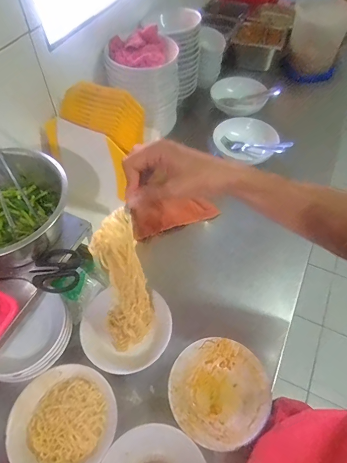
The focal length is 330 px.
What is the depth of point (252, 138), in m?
0.846
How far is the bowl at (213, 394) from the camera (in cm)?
53.5
